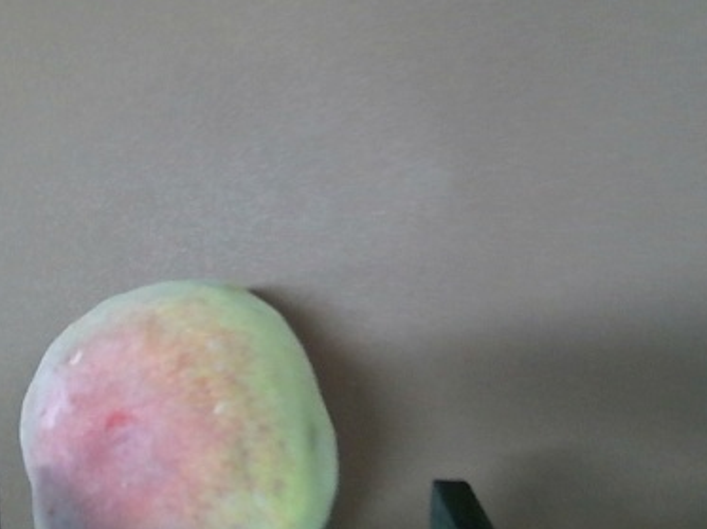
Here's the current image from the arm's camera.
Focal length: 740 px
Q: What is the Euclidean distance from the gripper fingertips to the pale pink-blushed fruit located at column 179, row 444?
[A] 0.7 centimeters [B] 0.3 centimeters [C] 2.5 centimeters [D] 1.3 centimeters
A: [C] 2.5 centimeters
